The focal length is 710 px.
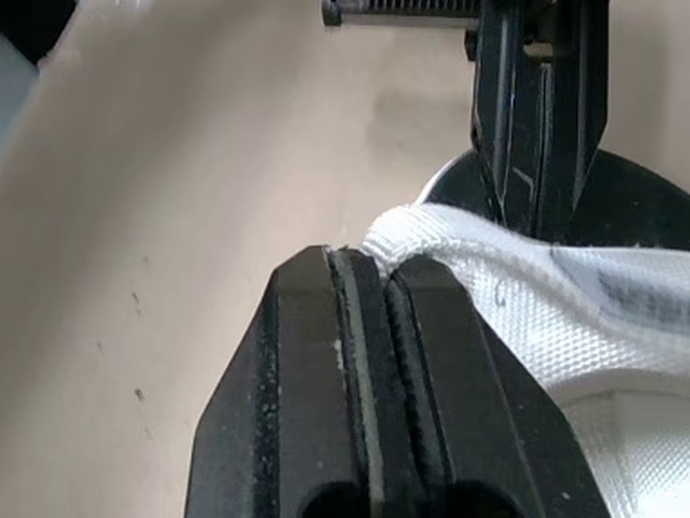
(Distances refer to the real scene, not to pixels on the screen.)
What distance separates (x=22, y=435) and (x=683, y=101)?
21.6 cm

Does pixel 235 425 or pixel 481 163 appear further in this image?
pixel 481 163

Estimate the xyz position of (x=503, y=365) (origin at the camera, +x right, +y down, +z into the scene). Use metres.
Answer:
(0.015, 0.010, 0.070)

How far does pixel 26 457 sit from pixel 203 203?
83 millimetres

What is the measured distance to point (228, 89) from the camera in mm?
234

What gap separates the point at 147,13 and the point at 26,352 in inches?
5.60

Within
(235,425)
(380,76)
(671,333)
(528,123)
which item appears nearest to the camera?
(235,425)

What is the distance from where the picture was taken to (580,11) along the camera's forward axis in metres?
0.167

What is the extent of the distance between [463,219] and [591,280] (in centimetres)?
2.3

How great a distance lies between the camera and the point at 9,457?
165 millimetres

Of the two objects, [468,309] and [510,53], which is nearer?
[468,309]

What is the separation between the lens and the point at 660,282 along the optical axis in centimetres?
11.8

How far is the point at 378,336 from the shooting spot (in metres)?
0.071

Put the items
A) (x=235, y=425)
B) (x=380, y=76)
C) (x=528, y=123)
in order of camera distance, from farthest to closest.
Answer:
(x=380, y=76) → (x=528, y=123) → (x=235, y=425)

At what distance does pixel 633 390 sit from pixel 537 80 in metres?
0.078

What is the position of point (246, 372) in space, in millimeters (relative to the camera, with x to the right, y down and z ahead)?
(-10, 11, 68)

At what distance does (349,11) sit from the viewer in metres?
0.211

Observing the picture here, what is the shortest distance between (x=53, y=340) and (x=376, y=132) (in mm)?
113

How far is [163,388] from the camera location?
0.175 meters

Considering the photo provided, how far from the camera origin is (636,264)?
120mm

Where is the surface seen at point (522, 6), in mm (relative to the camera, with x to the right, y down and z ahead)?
(42, -61, 167)

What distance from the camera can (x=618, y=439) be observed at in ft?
0.398
